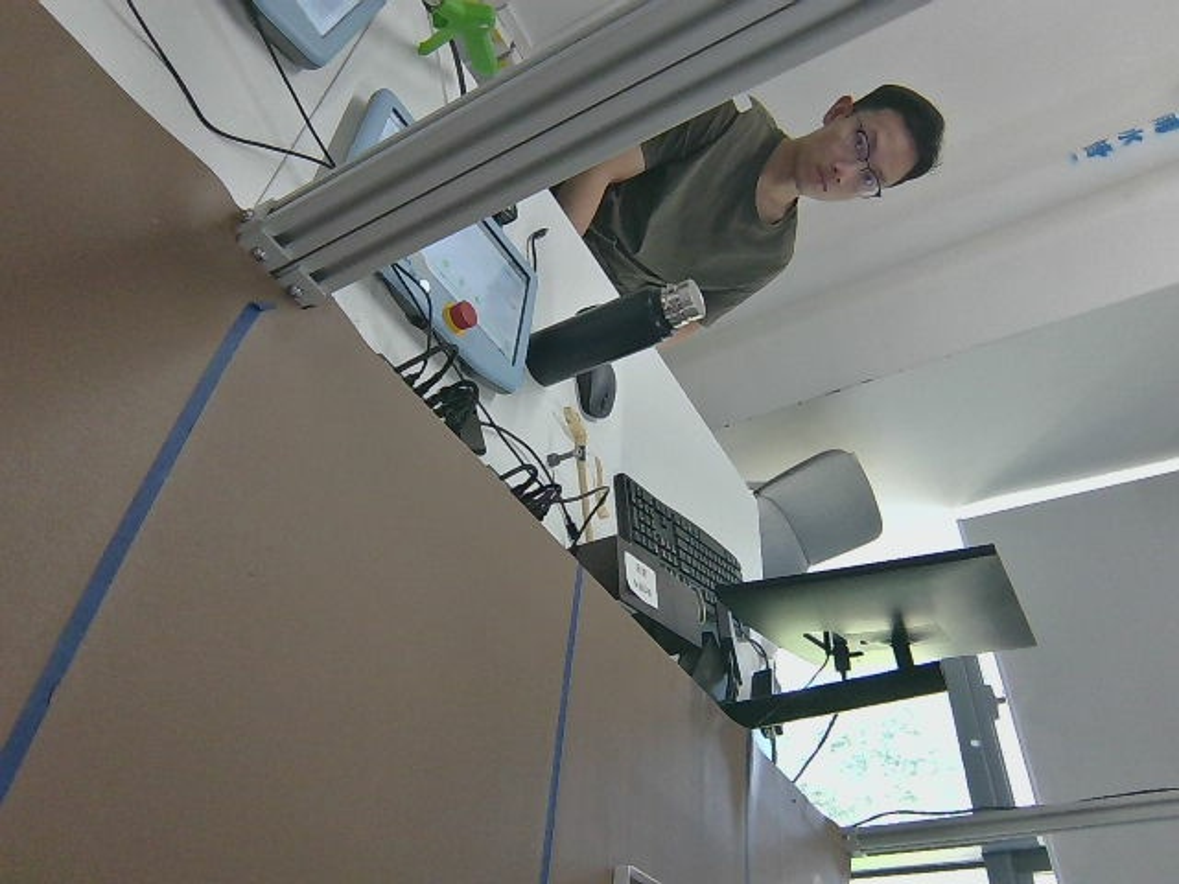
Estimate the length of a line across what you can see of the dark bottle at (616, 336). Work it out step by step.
True size ~ 6.7 cm
Endpoints: (604, 304), (624, 356)
Size in the image = sqrt((624 - 604)**2 + (356 - 304)**2) = 56 px
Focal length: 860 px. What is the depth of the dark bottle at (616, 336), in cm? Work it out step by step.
Distance = focal length * true size / size in the image = 860 * 6.7 / 56 = 102.9 cm
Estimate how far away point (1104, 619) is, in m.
2.350
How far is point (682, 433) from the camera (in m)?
1.517
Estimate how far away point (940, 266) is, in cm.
237.9
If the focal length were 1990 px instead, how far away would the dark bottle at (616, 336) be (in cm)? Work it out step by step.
Distance = focal length * true size / size in the image = 1990 * 6.7 / 56 = 238.1 cm
